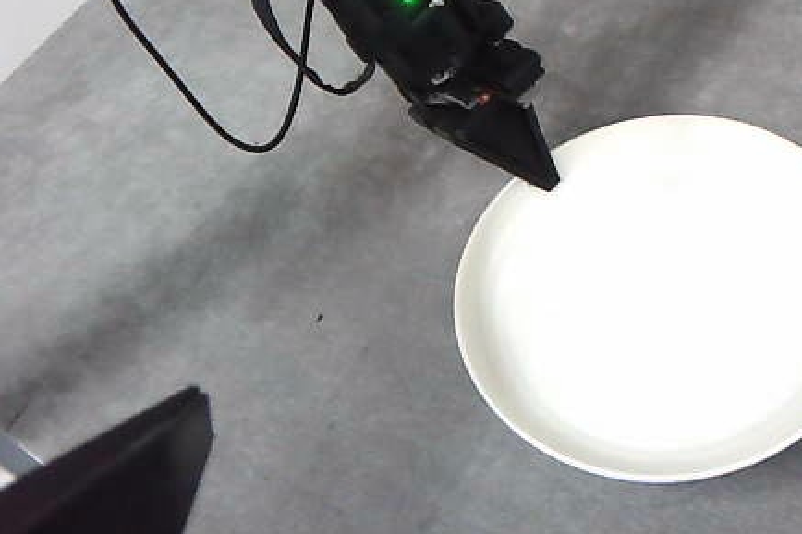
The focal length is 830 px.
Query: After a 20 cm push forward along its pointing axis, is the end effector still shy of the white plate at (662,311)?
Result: Yes.
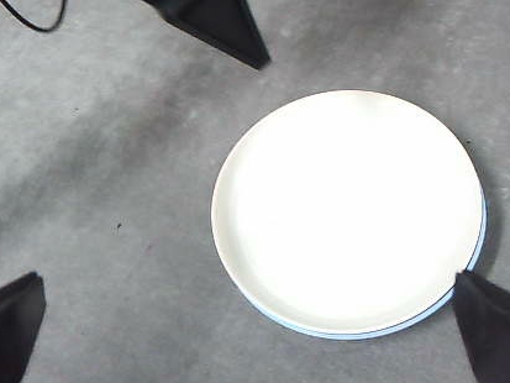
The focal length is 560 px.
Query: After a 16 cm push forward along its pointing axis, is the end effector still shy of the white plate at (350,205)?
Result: Yes.
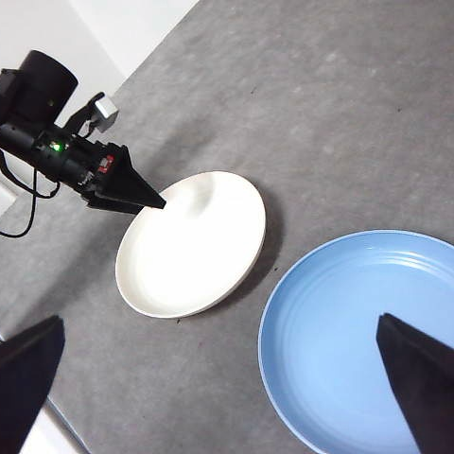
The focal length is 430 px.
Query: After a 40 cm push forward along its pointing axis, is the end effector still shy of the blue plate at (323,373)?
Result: No.
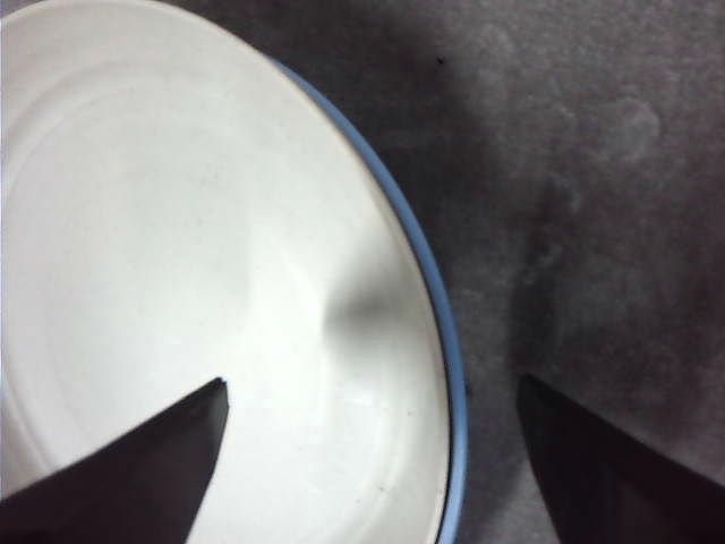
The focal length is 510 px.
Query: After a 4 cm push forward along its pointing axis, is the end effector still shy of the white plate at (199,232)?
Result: Yes.
